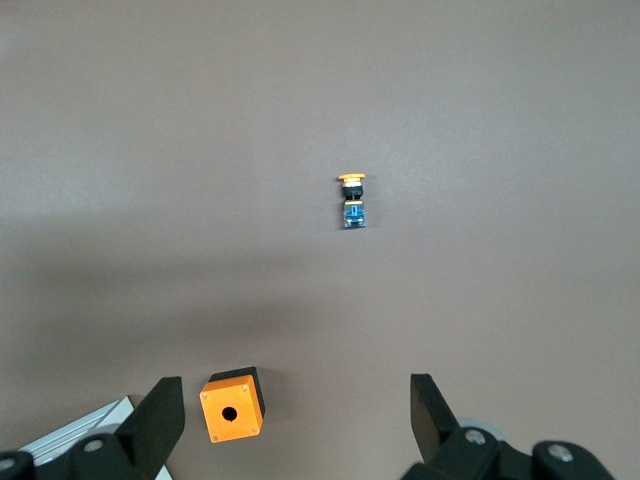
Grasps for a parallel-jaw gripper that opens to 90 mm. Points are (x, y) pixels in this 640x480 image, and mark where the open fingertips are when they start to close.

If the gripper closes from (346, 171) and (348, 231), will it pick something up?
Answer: Yes

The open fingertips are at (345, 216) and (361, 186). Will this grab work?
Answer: No

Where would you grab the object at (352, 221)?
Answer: [[337, 202], [369, 200]]

